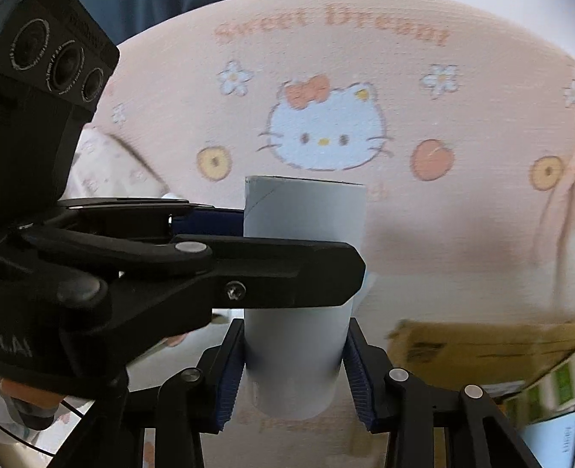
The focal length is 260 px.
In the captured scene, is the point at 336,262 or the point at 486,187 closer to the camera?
the point at 336,262

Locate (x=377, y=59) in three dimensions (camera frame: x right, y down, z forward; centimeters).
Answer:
(12.4, -24.9, 29.6)

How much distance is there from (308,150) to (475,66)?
301mm

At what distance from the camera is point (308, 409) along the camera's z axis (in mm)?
96

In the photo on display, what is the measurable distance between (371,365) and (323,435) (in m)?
0.234

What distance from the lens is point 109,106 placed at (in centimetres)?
44.1

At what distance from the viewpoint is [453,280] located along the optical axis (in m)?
0.351

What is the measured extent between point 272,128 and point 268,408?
1.258 feet

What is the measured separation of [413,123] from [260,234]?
0.351 m

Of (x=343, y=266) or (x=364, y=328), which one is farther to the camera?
(x=364, y=328)

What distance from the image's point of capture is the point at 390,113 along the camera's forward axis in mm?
334

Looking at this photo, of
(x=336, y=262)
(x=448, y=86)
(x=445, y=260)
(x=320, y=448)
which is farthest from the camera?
(x=445, y=260)

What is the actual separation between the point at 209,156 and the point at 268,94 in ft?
0.504

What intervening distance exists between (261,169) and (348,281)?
0.375 m

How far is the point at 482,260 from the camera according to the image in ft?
1.127

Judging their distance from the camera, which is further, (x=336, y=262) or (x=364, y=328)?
(x=364, y=328)

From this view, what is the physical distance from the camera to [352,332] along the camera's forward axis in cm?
10.0

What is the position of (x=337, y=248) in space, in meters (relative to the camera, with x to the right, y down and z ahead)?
(0.015, 0.004, 0.075)

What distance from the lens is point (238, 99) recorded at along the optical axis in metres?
0.381

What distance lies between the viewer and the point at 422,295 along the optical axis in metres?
0.345

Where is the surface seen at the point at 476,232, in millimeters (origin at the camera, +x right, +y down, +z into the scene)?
(302, -9, 342)

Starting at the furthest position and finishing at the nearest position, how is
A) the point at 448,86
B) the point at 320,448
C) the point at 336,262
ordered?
the point at 448,86 > the point at 320,448 > the point at 336,262

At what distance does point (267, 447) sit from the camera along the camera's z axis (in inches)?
8.71
